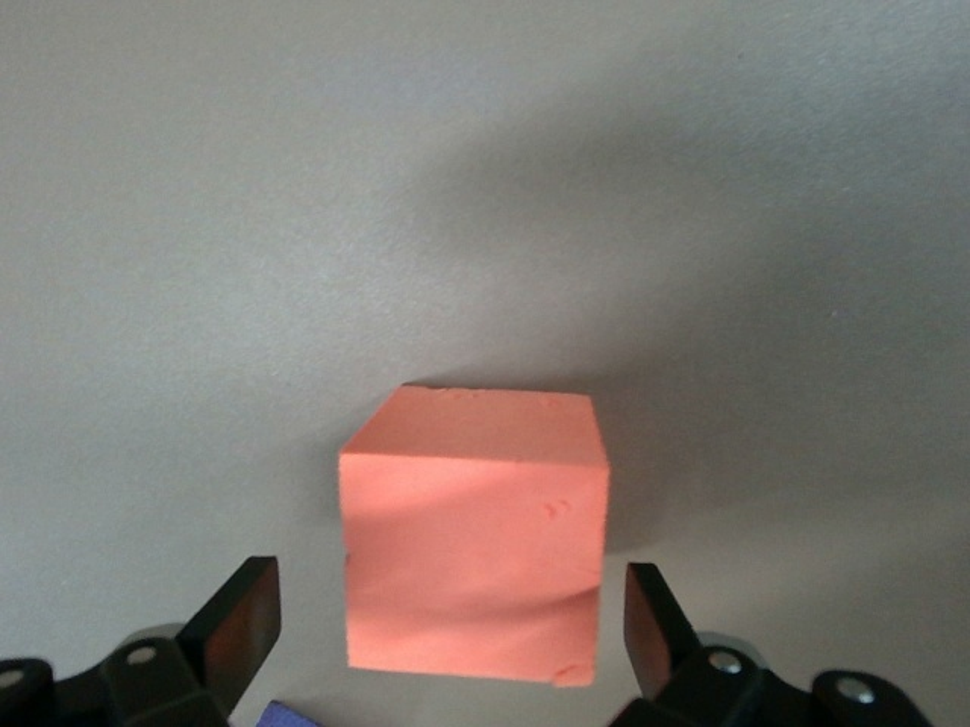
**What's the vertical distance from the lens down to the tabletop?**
approx. 183 millimeters

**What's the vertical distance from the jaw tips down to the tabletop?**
approx. 39 millimeters

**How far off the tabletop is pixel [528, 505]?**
approx. 60 millimeters

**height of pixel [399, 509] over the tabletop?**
approx. 60 millimeters

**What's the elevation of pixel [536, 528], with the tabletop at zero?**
approx. 60 millimeters

